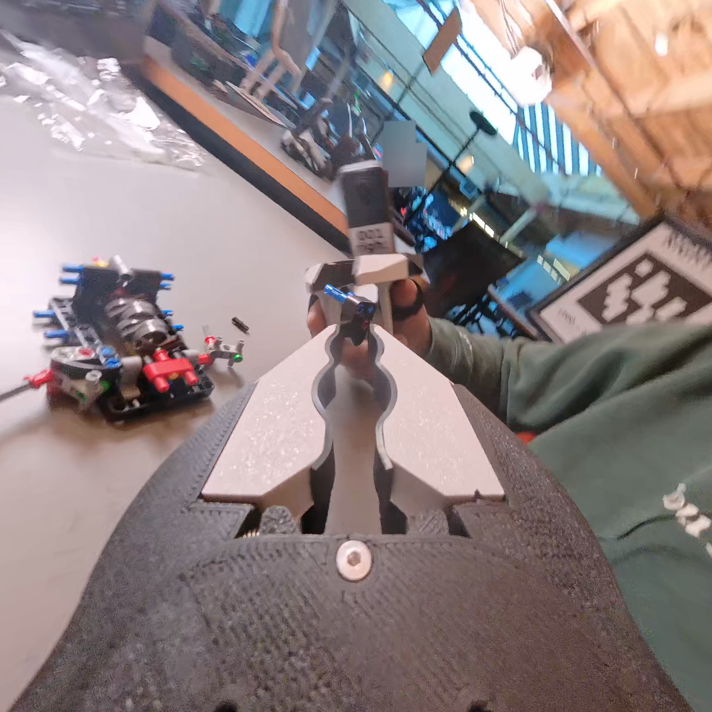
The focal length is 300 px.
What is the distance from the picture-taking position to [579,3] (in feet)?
10.63

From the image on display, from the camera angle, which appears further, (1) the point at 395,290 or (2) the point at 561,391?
(2) the point at 561,391

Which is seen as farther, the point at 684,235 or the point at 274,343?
the point at 684,235

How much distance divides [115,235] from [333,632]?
0.32 meters

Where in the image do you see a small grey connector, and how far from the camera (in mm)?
[225, 348], 218 mm

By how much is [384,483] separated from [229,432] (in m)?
0.04

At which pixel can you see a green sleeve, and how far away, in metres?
[577,385], 0.325 metres

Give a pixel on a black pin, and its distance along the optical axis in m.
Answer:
(240,324), 0.264 m

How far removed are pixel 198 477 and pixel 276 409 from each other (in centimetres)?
2.5

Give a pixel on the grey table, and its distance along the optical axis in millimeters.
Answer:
[173, 231], 307 millimeters

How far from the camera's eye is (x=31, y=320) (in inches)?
6.43

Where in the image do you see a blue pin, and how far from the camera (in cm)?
[334, 293], 14.3 cm

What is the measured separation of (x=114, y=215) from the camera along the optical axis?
0.27 meters

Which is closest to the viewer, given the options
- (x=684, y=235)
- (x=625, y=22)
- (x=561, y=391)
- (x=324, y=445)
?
(x=324, y=445)

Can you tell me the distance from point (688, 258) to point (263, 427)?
0.83m

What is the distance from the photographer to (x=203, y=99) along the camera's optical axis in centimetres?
51.4

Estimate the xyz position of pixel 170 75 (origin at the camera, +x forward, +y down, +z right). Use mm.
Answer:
(498, -467, -309)

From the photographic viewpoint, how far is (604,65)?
3.76m

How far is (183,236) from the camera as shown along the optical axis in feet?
1.02

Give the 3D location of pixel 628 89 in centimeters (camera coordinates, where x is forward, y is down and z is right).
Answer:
(382.0, -340.2, 348.3)

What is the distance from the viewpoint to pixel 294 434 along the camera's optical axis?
0.08 m

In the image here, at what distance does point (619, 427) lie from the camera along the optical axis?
0.26m
